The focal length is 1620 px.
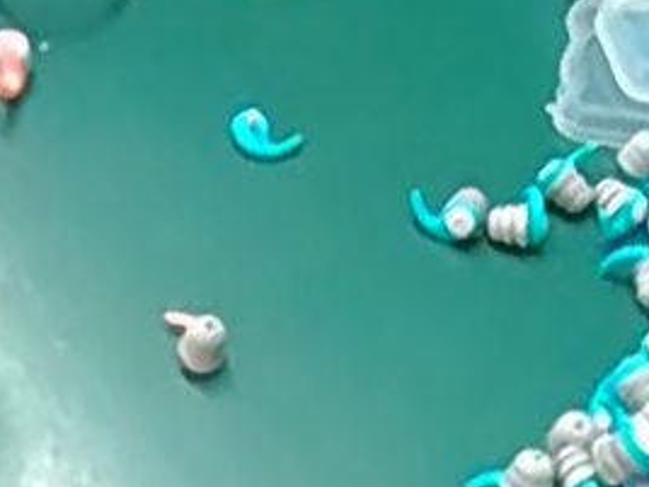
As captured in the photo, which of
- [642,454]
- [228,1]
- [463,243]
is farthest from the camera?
[228,1]

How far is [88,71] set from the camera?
448 mm

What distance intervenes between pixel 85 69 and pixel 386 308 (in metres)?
0.113

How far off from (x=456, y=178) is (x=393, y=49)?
0.167 feet

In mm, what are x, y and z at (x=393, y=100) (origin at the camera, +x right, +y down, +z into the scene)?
(19, -39, 445)

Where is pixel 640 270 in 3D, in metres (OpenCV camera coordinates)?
(0.079, 0.006, 0.409)

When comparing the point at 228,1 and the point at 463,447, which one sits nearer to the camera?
the point at 463,447

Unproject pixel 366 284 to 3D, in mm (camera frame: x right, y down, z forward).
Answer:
(11, 10, 411)

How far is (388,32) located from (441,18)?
1.6 centimetres

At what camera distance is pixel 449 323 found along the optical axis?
1.329 feet

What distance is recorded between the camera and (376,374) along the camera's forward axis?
0.397 meters

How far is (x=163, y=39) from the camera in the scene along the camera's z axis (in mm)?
452

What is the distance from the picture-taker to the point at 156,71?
44.5 cm

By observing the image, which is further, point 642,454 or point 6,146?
point 6,146

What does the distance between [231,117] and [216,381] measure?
77 mm

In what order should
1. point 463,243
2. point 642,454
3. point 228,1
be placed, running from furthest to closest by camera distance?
point 228,1
point 463,243
point 642,454

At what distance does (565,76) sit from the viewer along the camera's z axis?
450mm

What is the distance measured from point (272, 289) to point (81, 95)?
0.082 metres

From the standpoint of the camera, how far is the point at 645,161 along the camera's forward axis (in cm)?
42.8

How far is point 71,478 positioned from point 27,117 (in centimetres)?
11.4

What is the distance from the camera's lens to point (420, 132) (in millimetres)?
437

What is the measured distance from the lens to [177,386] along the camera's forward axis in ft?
1.269
